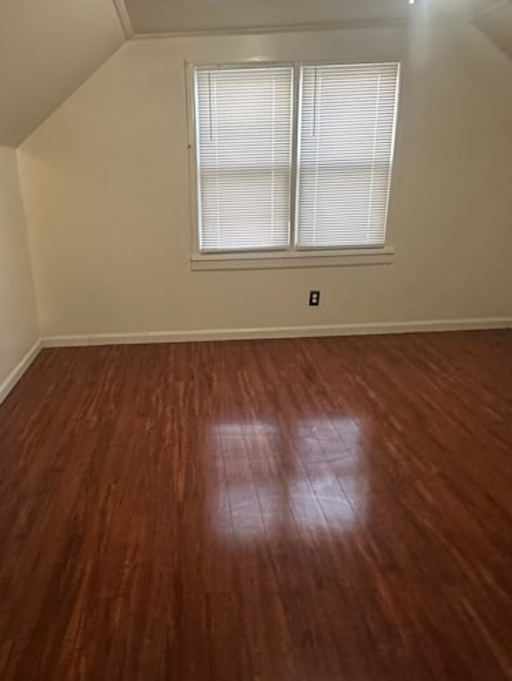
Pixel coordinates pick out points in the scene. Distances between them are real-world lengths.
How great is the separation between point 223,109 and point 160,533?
2.94 m

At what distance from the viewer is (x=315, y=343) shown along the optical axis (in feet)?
13.3

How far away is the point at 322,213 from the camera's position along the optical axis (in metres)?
3.89

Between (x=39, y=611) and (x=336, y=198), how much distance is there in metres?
3.31

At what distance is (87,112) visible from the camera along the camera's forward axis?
11.0 feet

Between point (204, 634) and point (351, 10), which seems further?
point (351, 10)

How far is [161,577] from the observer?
1.77m

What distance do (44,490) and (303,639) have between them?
4.23ft

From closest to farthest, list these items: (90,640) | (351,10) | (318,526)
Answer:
1. (90,640)
2. (318,526)
3. (351,10)

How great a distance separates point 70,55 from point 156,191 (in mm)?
1121

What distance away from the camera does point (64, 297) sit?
376 cm

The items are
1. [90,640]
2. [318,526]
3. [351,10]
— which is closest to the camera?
[90,640]

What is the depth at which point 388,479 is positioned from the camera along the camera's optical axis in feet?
7.88

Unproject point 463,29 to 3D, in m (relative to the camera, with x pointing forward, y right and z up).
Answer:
(3.58, 1.42, 2.20)

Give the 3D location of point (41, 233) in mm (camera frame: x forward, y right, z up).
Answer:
(3559, -1673, 840)

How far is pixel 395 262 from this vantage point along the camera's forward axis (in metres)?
4.07

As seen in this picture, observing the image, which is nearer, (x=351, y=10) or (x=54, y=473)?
(x=54, y=473)

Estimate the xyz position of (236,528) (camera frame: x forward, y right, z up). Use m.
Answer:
(2.02, -0.10, -0.76)

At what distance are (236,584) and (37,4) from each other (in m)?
2.46

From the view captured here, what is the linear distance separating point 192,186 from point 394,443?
228cm

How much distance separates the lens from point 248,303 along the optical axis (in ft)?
13.2

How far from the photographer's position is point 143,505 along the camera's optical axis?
2122mm

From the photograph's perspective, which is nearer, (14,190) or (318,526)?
(318,526)
